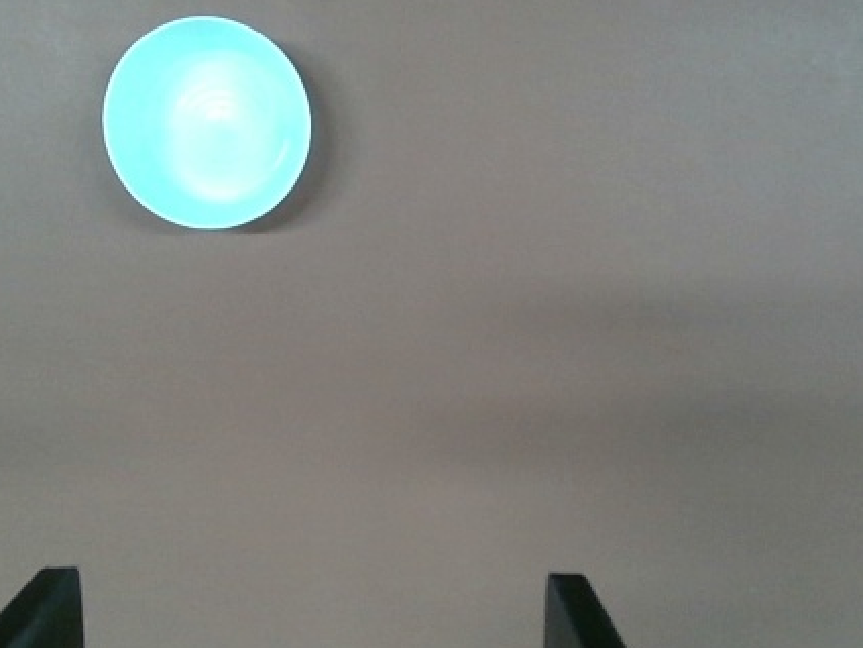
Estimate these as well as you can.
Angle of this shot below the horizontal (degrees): 77
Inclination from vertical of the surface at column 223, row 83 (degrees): 83
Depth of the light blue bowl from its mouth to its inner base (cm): 3.0
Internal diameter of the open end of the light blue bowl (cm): 11.2
